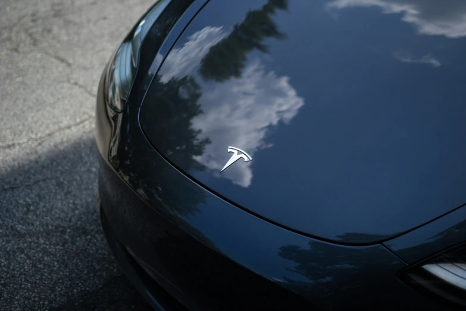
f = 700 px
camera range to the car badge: 1.66 metres
